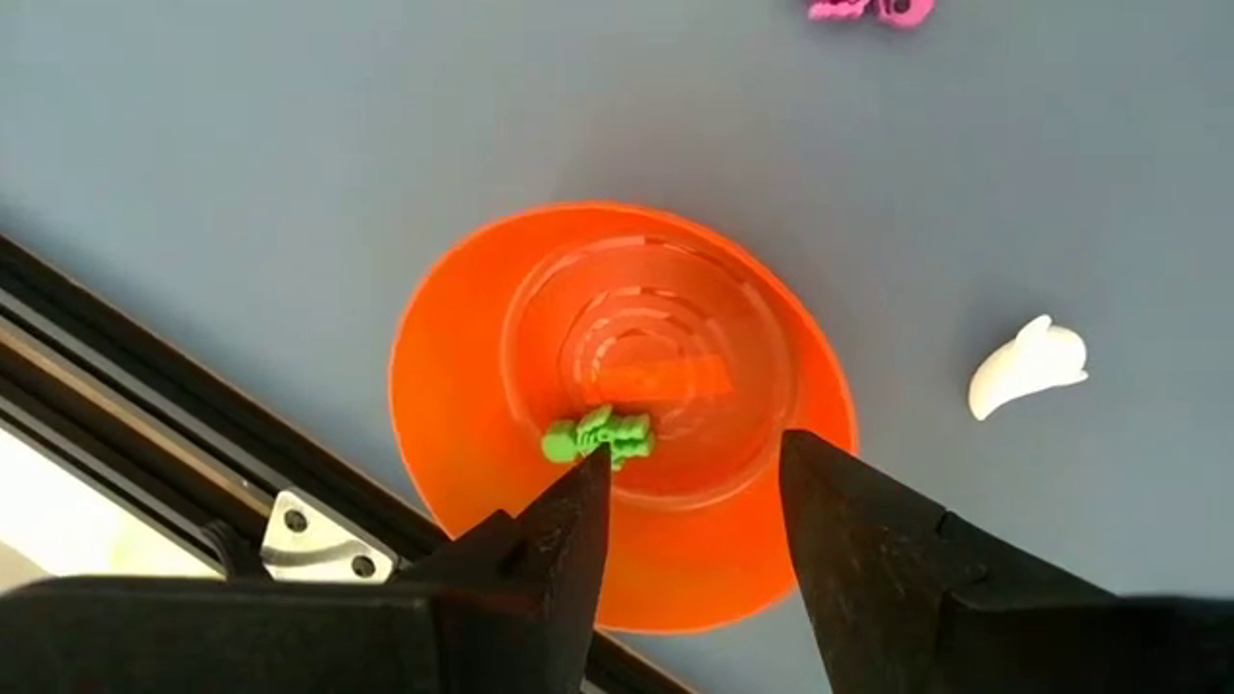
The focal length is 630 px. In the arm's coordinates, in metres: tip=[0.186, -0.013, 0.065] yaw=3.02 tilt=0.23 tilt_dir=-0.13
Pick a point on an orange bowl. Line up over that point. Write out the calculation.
Orange bowl: pixel (598, 305)
Spot straight below the gripper: (720, 331)
Error right in the image ≈ -0.036 m
Error up in the image ≈ 0.006 m
Image right, in the arm's axes = (cos(yaw), sin(yaw)) = (cos(3.02), sin(3.02)) = (-0.993, 0.121)
Image up, in the arm's axes = (-sin(yaw), cos(yaw)) = (-0.121, -0.993)
Move = error right · image right + error up · image up = -0.036 · (-0.993, 0.121) + 0.006 · (-0.121, -0.993) = (0.035, -0.010) m
Target = tip + move = (0.186, -0.013) + (0.035, -0.010) = (0.221, -0.023) m
Distance to move = √(0.035² + (-0.010)²) = 0.036 m
Lined up to begin with (within 0.02 m)? 0.036 ≥ 0.02, so no
